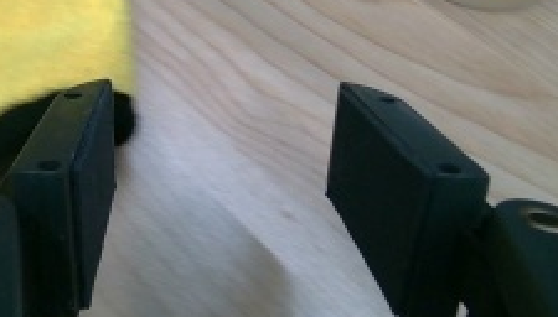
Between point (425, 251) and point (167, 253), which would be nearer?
point (425, 251)

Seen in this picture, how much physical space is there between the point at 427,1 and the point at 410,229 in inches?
4.95

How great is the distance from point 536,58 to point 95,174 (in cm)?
15.3

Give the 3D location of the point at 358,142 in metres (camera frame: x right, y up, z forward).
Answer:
(0.013, 0.003, 0.094)

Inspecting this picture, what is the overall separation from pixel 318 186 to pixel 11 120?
0.076 metres

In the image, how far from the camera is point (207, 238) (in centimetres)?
12.6

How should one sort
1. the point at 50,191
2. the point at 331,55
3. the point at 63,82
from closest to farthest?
the point at 50,191
the point at 63,82
the point at 331,55

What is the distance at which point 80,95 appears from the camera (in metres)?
0.091

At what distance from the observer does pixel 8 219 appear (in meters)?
0.061

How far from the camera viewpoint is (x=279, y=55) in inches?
6.22

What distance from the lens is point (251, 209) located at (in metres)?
0.133

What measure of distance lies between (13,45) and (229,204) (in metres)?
0.068

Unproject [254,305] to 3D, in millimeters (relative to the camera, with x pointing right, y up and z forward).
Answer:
(-6, -32, 122)

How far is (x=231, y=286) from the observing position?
123 millimetres

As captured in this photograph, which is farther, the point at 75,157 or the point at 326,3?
the point at 326,3

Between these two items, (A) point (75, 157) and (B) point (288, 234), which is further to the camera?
(B) point (288, 234)

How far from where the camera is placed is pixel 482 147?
0.160 m

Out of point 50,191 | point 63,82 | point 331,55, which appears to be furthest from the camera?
point 331,55

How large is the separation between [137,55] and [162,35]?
0.035 ft

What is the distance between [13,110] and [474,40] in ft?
0.462

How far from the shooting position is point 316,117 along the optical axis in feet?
0.494

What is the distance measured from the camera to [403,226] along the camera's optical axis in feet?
0.268

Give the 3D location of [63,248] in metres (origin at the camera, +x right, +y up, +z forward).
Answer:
(-0.029, -0.012, 0.069)
